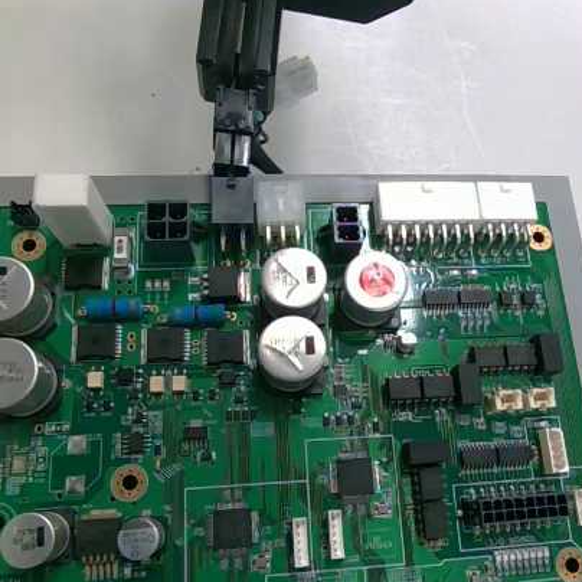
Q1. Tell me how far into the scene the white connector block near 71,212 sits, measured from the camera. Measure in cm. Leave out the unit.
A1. 14.4

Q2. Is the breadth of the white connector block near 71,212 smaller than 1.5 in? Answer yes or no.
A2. yes

